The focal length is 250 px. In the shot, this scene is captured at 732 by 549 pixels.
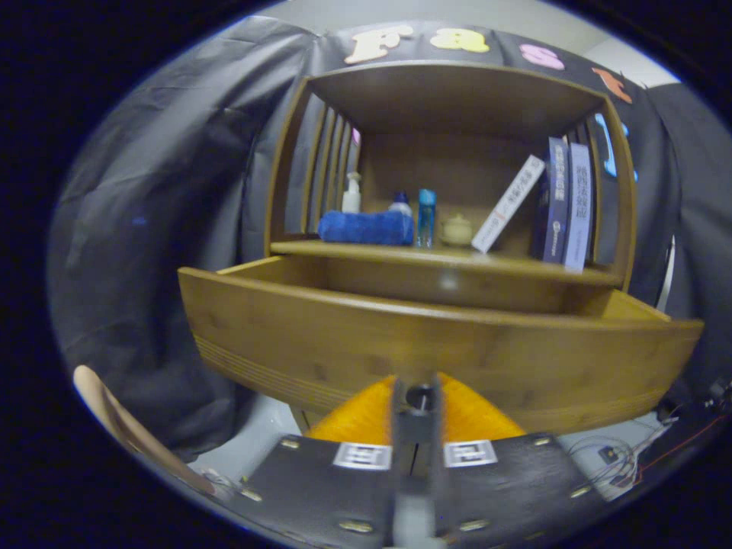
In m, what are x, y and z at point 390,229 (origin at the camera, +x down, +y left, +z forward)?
(-0.089, -0.040, 0.427)

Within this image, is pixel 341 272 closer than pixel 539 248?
No

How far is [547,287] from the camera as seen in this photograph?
0.381 metres

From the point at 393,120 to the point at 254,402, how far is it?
1121 millimetres

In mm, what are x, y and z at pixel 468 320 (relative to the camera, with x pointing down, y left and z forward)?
(32, -62, 141)

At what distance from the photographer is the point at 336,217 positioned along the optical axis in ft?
1.393

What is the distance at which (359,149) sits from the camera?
628 mm

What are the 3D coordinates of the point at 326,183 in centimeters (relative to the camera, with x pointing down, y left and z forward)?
(-23.2, 9.6, 52.5)

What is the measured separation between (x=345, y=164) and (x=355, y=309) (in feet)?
1.763

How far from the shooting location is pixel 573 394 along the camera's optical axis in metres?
0.120

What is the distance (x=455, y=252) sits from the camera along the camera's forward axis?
1.346ft

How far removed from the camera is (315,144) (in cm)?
43.8

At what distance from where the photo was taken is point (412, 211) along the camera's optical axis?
62.2cm

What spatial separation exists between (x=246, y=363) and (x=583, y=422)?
12.53 inches

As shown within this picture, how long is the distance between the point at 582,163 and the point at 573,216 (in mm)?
115

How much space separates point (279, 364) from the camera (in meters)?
0.195

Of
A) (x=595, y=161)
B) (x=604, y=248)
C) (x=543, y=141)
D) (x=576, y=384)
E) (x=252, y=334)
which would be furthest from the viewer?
(x=604, y=248)

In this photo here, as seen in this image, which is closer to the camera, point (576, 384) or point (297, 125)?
point (576, 384)

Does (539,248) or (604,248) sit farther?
(604,248)

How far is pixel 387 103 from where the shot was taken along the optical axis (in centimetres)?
43.0

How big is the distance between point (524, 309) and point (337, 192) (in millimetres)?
511

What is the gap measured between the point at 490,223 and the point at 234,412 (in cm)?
99.7

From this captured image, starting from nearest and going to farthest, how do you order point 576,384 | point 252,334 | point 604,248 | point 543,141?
point 576,384 → point 252,334 → point 543,141 → point 604,248
